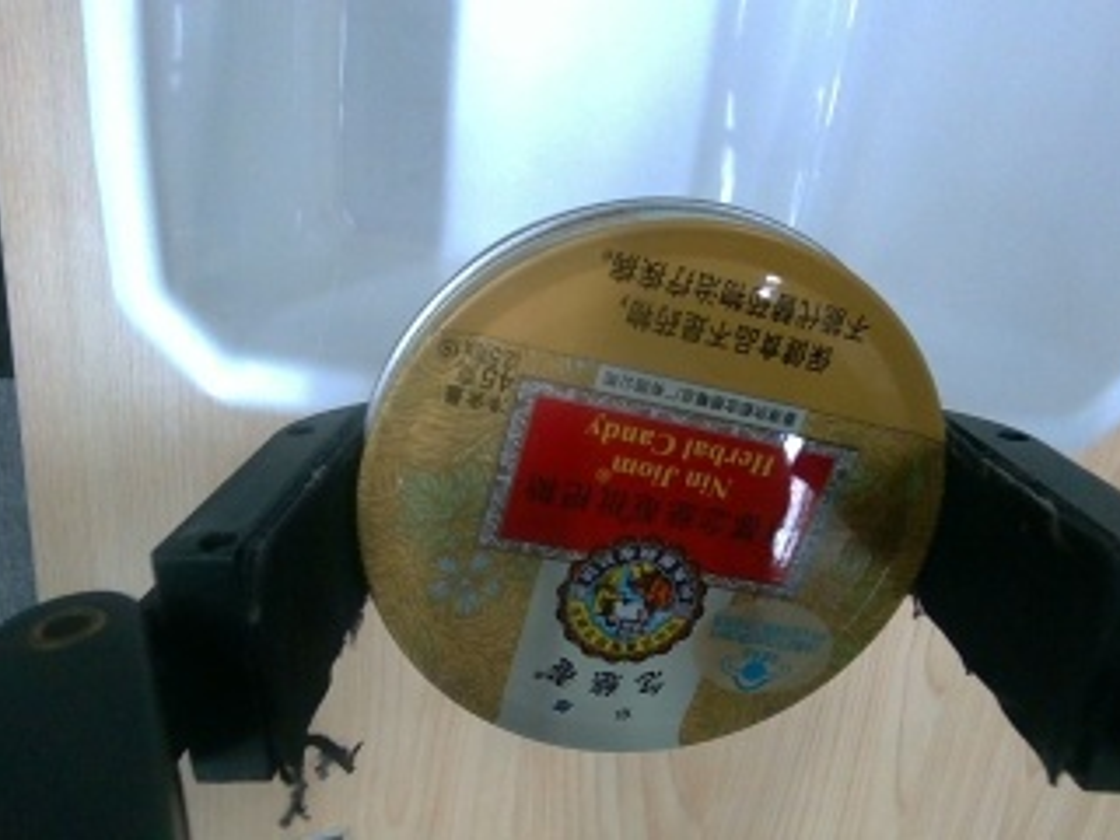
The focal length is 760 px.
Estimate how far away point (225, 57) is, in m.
0.213
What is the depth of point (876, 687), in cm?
32.3
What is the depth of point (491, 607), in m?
0.085
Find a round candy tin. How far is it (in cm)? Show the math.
Pixel: (652, 467)
Edge pixels: (362, 474), (939, 474)
Apparent size = 939 - 362 = 577 px
Physical size: about 6.3 cm
Depth = focal length * physical size / apparent size = 760 * 6.3 / 577 = 8.3 cm
